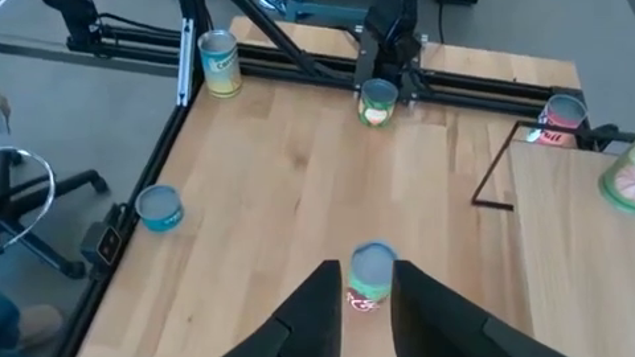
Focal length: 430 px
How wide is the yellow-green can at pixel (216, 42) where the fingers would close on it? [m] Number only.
0.063
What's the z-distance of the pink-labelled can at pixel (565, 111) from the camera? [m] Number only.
0.729
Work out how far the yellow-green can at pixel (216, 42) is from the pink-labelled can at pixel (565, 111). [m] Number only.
0.616
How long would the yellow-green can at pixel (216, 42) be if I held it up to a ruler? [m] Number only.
0.118
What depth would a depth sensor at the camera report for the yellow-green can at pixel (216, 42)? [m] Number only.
0.741
